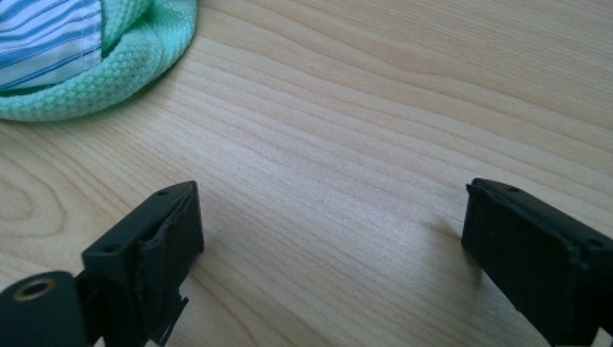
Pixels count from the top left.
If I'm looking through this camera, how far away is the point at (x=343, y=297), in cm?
Somewhere near 9.3 cm.

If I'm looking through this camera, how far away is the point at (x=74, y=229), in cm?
Somewhere near 10.3 cm.

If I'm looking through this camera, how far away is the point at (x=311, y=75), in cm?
Somewhere near 13.5 cm.

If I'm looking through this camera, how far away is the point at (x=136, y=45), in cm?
Somewhere near 12.5 cm.

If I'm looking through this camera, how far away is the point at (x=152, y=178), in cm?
Somewhere near 11.2 cm.

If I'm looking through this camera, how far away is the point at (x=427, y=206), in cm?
Somewhere near 10.6 cm.

